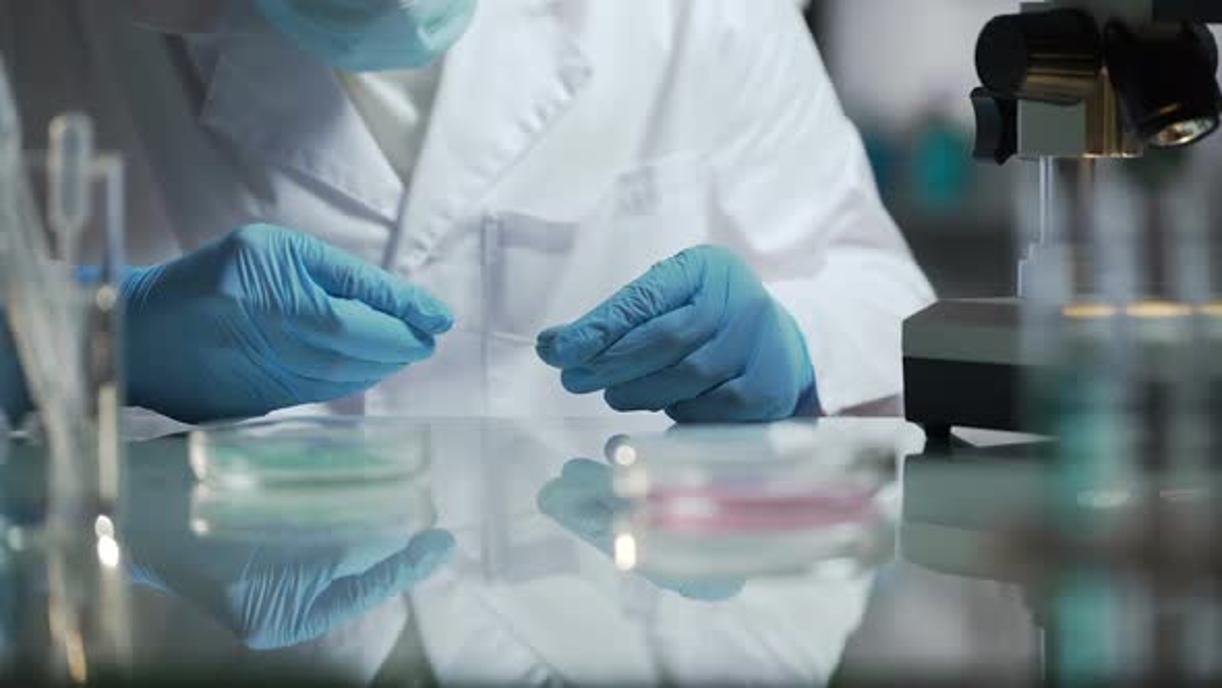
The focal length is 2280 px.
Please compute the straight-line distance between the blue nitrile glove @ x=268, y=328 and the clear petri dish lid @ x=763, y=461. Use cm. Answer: about 42.8 centimetres
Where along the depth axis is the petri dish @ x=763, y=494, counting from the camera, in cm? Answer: about 71.8 centimetres
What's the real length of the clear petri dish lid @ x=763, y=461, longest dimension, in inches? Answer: about 3.9 inches
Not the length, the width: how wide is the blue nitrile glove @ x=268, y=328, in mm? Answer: about 89 millimetres
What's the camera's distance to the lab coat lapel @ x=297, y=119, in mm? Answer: about 1357 millimetres
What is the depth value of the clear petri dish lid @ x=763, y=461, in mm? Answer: about 733 millimetres
